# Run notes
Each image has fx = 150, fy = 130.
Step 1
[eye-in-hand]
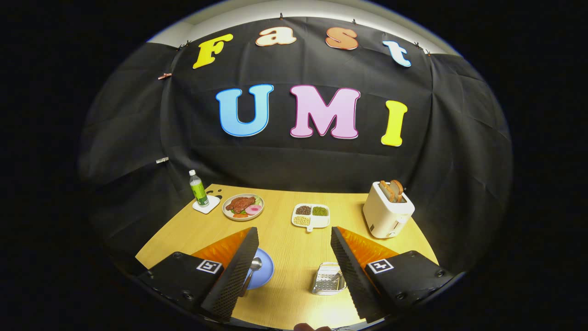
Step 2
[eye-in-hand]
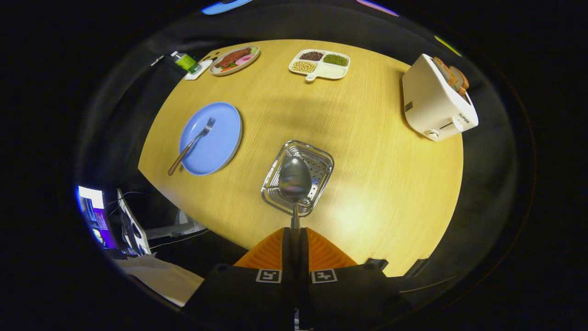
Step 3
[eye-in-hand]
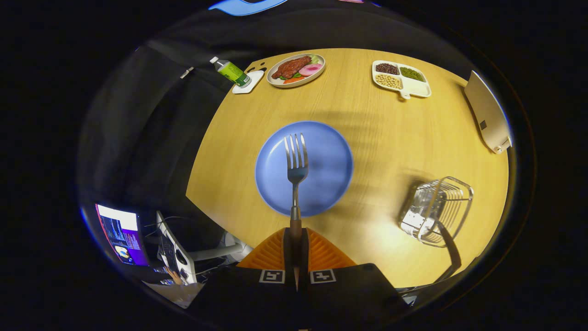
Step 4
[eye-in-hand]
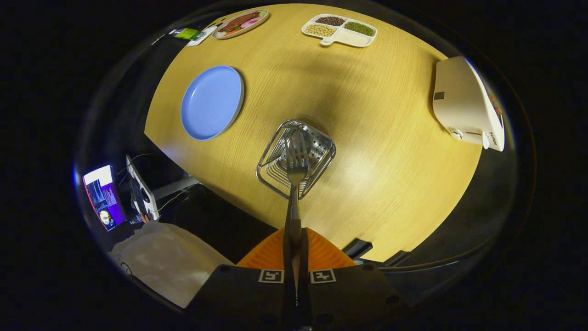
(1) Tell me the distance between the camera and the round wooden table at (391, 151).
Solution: 9.3 in
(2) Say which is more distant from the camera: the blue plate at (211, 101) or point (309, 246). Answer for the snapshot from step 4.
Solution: the blue plate at (211, 101)
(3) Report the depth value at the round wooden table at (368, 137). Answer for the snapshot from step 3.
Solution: 10.6 in
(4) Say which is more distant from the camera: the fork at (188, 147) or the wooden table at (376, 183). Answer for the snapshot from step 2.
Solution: the fork
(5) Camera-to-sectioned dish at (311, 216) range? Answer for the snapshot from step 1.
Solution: 23.6 in
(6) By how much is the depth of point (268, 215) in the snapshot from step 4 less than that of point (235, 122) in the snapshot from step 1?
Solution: 15.2 in
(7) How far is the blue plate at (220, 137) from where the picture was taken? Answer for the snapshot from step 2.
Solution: 12.6 in
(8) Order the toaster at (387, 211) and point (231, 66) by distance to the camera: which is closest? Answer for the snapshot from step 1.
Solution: the toaster at (387, 211)
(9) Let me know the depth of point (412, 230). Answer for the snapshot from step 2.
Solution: 8.9 in
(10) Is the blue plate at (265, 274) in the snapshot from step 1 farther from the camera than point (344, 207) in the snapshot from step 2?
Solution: yep
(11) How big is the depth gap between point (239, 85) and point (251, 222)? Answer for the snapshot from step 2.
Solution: 2.2 in
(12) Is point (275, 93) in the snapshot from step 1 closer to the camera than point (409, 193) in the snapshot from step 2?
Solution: nope
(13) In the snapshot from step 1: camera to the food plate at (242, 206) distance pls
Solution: 25.4 in
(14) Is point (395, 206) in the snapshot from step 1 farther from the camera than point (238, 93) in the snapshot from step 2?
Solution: yep
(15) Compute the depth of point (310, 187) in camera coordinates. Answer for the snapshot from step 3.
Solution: 11.3 in
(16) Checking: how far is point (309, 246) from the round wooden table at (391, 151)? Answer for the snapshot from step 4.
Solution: 9.3 in
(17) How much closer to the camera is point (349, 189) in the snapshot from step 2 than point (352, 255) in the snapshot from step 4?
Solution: 1.9 in
